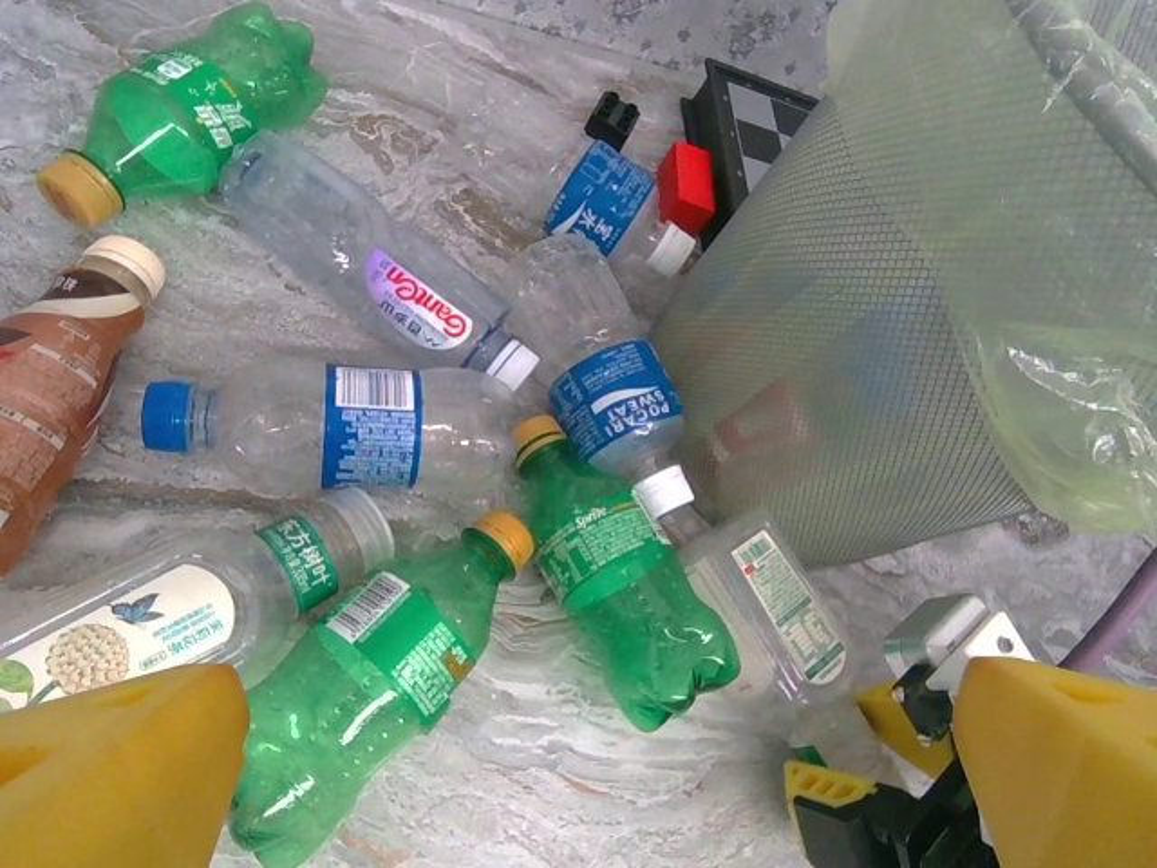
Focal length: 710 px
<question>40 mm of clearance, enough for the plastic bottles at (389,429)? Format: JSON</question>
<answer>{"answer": false}</answer>
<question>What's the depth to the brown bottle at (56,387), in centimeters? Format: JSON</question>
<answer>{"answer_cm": 26.9}</answer>
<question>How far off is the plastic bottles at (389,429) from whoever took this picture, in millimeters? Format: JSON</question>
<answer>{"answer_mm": 310}</answer>
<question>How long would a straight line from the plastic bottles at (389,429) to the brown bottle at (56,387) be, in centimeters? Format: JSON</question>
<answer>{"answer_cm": 12.5}</answer>
